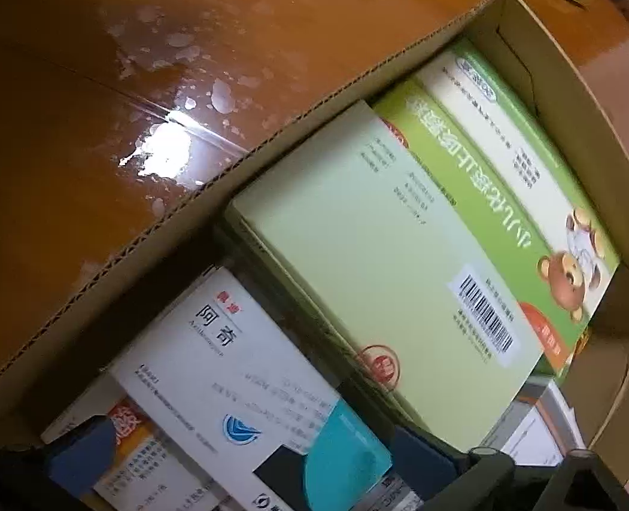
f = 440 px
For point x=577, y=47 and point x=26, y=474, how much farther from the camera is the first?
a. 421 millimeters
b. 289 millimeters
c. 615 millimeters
b
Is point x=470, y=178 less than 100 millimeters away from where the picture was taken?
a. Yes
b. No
b
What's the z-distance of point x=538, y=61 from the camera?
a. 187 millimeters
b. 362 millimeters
a
